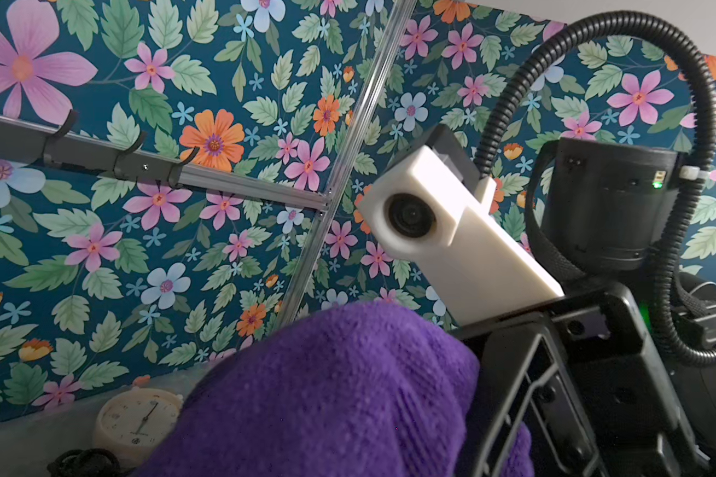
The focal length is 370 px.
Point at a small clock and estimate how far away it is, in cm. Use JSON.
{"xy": [139, 414], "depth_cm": 59.7}
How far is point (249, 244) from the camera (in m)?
0.817
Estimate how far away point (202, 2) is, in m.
0.525
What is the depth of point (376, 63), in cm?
89.4
